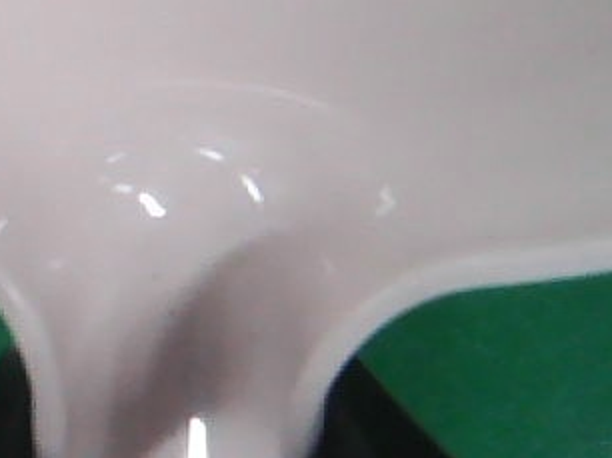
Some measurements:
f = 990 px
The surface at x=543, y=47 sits five inches from the camera.
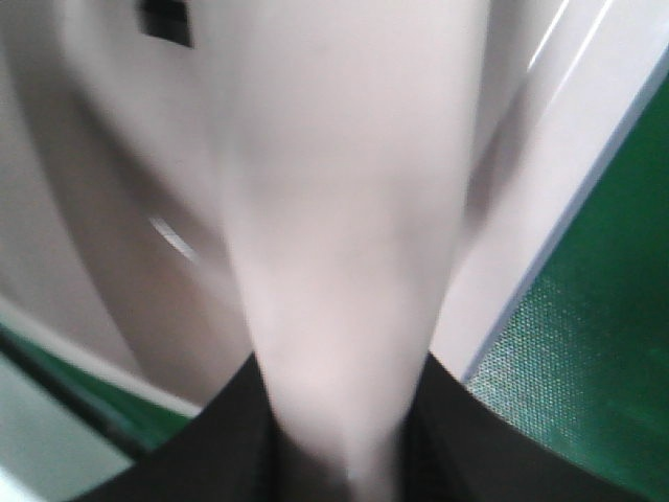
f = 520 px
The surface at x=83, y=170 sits seven inches from the camera.
